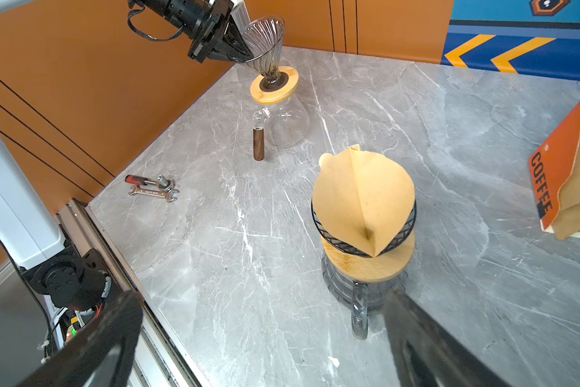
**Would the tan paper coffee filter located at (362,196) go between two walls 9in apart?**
Yes.

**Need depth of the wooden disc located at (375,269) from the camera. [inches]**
10.2in.

